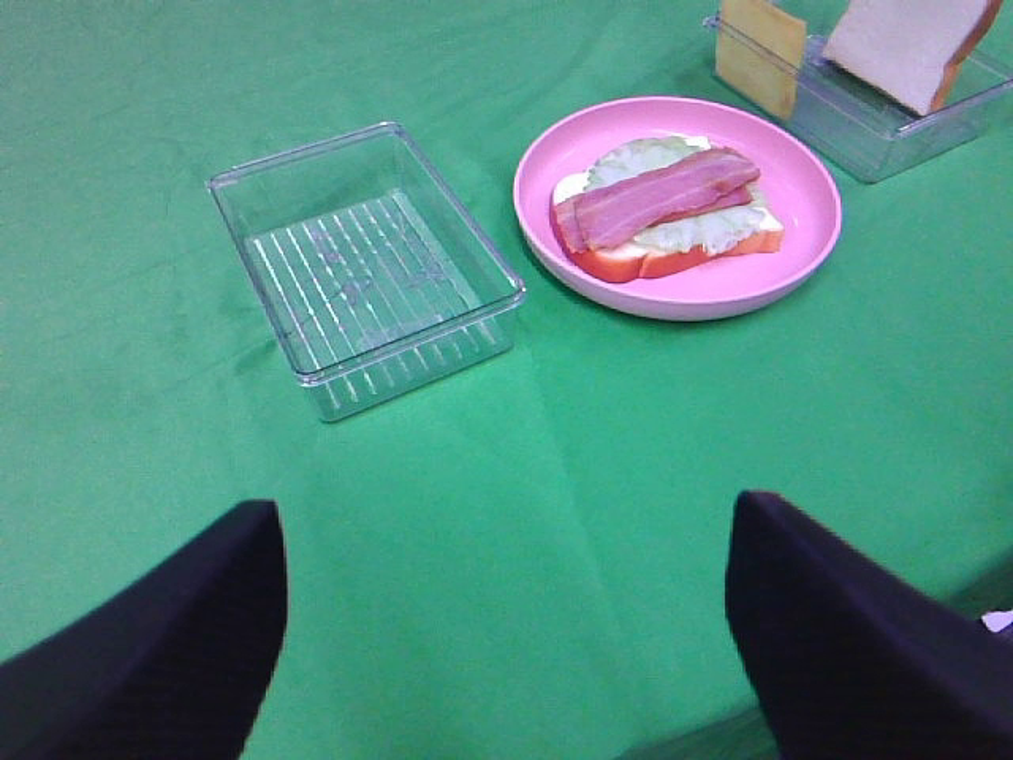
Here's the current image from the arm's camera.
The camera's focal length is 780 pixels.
Estimate the offset from the camera to the bread slice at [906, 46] in cm, expressed along x right, y down, z forward.
(30.8, -22.9, 60.3)
Please state where the sandwich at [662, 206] is relative to the camera as three numbers (x, y, z) in cm, using axes x right, y down, z forward.
(10.2, -8.9, 50.1)
